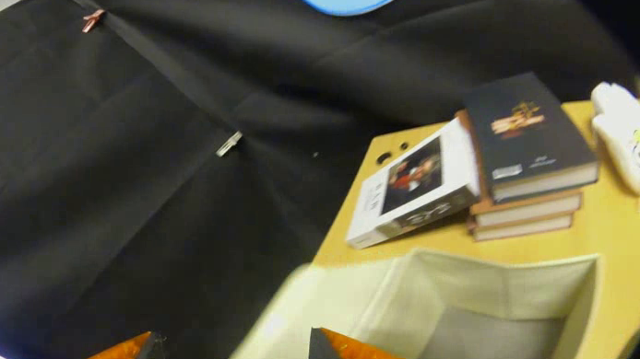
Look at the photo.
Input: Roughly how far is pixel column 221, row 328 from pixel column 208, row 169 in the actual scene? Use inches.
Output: about 22.0 inches
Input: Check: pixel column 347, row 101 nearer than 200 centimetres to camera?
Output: yes
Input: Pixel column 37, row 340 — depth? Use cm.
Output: about 41.5 centimetres
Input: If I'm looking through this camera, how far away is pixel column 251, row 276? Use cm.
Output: about 86.7 centimetres
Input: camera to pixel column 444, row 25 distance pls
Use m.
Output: about 0.528 metres
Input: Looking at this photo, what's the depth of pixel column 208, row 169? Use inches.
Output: about 34.0 inches
